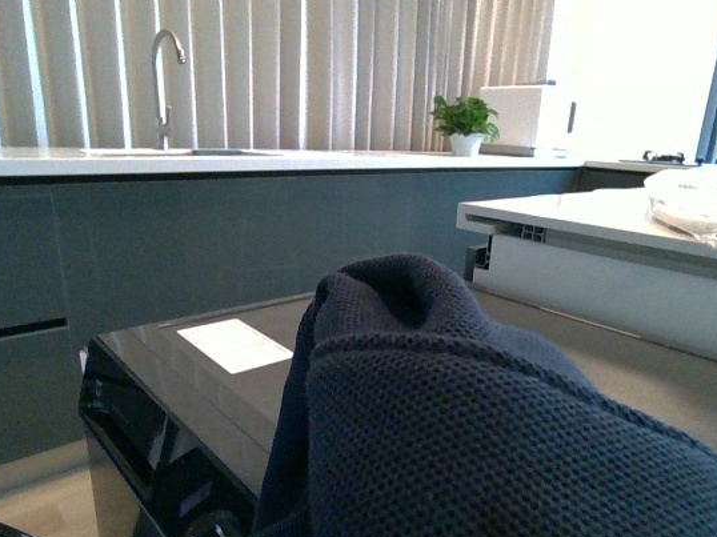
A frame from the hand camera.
Looking at the spot at (249,412) and the spot at (485,323), the one further back is the spot at (249,412).
Looking at the spot at (715,247) and the spot at (527,241), the one further back is the spot at (527,241).
Looking at the spot at (100,365) and the spot at (433,359), the one further back is the spot at (100,365).
